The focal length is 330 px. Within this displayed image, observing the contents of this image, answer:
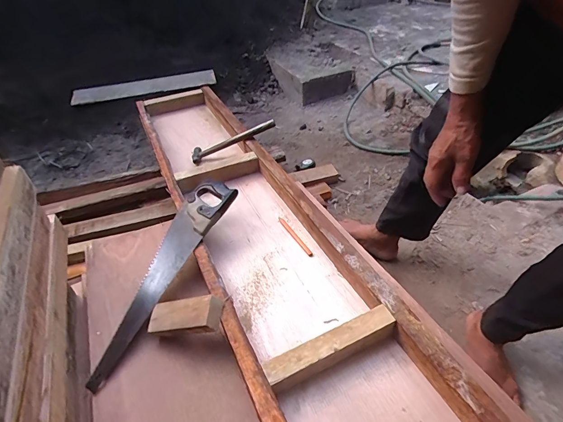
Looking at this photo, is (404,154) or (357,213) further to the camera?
(404,154)

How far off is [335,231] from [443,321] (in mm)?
362

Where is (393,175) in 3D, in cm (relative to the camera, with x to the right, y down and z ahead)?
(42.5, -13.4, 127.6)

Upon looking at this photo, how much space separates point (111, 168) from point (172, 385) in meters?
1.196

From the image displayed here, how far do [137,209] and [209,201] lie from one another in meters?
0.330

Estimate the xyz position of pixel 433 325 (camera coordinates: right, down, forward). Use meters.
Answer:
(0.292, 0.221, 0.648)

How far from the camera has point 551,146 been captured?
130.0 cm

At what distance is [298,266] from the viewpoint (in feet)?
2.453

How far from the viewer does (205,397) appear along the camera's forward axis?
553mm

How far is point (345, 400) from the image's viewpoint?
53.1 cm

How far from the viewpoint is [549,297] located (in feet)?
1.824

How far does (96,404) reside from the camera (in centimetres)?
54.3

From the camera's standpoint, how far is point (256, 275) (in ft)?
2.391

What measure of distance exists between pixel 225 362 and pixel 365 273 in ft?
1.026

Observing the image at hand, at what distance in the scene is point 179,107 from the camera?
4.605 feet

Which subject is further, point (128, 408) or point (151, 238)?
point (151, 238)

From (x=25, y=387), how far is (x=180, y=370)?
228 millimetres

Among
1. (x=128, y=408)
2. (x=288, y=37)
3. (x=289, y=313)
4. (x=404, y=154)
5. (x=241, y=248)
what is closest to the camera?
(x=128, y=408)

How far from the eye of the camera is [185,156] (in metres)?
1.144

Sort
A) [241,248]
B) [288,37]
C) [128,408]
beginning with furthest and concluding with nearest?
1. [288,37]
2. [241,248]
3. [128,408]

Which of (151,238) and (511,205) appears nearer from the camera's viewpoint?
(151,238)

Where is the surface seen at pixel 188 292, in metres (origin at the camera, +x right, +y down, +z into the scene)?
(-0.208, 0.182, 0.737)

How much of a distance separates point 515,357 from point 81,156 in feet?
5.805
